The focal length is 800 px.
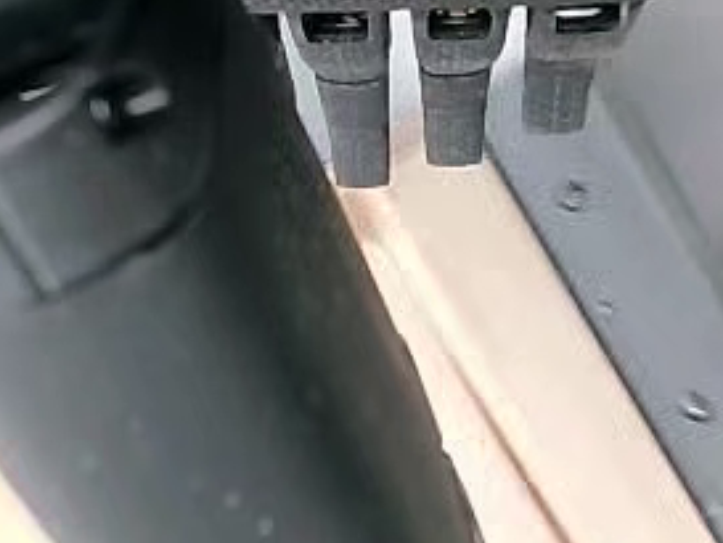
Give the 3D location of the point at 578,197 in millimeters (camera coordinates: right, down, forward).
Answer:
(66, -23, 241)

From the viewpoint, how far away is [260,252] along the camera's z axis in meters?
0.059

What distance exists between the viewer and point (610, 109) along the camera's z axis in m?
0.258

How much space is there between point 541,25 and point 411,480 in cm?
8.8

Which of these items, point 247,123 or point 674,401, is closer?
point 247,123

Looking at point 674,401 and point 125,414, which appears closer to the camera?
point 125,414

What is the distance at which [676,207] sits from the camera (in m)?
0.268

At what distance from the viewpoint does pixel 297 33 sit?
0.122m

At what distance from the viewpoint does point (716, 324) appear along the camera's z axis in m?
0.260

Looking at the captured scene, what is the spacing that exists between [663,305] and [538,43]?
0.436ft

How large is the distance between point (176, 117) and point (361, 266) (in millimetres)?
24

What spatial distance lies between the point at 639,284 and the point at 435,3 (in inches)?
7.00

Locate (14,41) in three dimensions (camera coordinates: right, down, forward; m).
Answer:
(-0.023, -0.016, 0.053)

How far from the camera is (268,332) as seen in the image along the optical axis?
0.196ft

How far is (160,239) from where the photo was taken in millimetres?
53

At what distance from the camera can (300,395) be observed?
0.062 meters

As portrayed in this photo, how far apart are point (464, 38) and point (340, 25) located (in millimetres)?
30

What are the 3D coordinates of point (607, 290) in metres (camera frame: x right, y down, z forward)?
(0.076, 0.005, 0.248)

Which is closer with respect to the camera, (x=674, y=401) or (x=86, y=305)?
(x=86, y=305)

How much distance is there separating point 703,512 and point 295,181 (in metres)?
0.264

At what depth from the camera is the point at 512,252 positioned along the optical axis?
262mm
